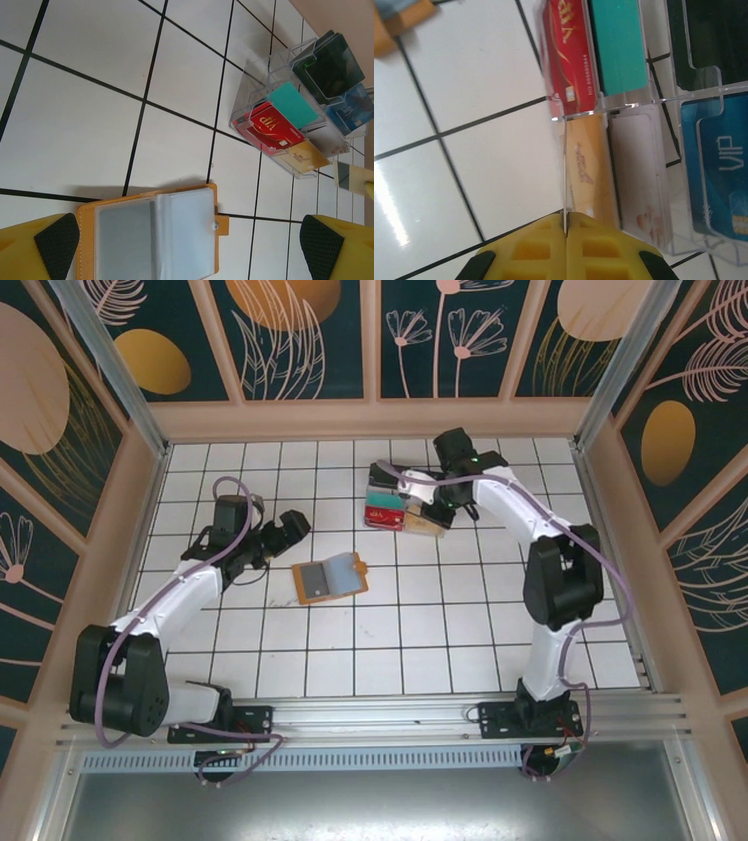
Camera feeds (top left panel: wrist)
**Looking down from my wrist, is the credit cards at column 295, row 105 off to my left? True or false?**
False

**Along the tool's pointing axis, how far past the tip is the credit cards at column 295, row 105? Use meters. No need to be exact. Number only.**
0.21

